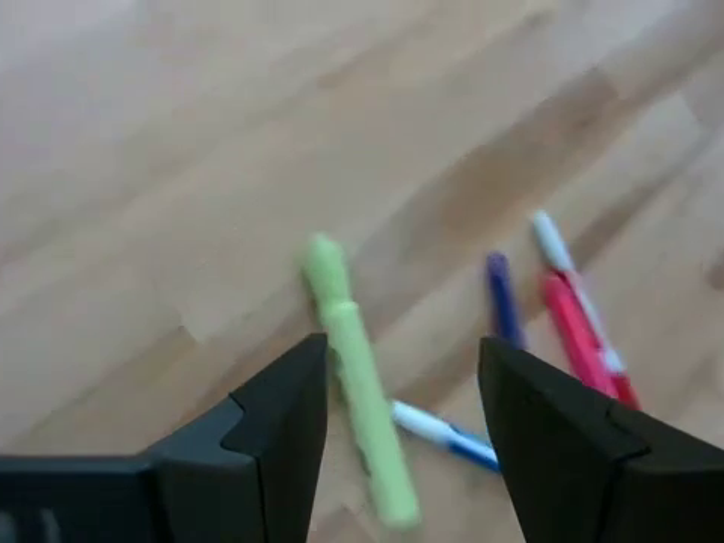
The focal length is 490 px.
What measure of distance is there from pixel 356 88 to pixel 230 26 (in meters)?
0.063

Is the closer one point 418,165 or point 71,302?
point 71,302

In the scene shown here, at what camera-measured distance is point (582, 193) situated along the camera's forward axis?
0.272 meters

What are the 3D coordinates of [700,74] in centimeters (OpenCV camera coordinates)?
(22.7, -13.2, 32.3)

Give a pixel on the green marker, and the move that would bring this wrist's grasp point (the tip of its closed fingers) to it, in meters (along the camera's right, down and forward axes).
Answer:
(358, 379), offset (-0.013, 0.024, 0.089)

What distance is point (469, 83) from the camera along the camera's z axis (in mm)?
259

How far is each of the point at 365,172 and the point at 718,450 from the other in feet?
0.619

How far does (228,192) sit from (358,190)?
58 mm

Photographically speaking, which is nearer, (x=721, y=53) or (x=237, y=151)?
(x=237, y=151)

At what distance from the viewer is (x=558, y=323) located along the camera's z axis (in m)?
0.251

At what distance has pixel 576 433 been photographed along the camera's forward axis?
6.7 centimetres

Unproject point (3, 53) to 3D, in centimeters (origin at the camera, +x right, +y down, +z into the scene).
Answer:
(-13.8, -8.4, 18.9)

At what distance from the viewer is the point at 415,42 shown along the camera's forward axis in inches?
9.92

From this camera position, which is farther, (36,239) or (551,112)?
(551,112)

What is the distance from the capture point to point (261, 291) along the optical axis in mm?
206

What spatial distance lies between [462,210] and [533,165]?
5.4cm

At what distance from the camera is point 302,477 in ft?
0.257

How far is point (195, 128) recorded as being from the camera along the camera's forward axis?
0.683ft
